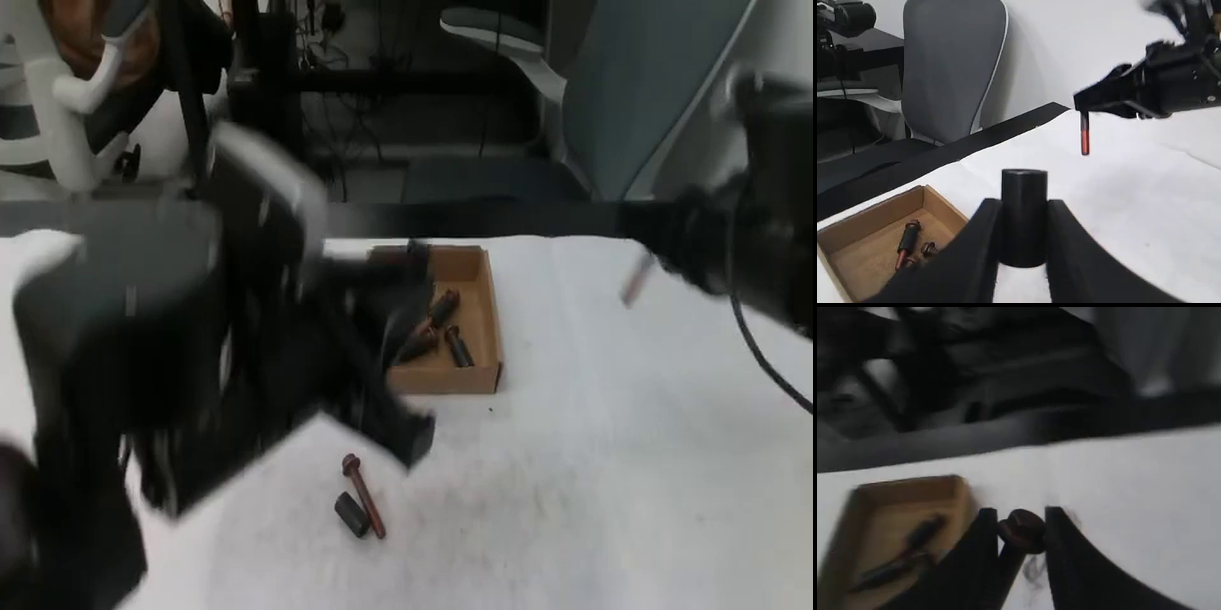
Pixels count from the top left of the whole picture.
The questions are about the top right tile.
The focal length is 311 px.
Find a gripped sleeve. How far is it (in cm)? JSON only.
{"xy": [1024, 218], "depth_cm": 10.8}
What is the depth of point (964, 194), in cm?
50.3
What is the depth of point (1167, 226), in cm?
46.9
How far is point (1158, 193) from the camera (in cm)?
53.4
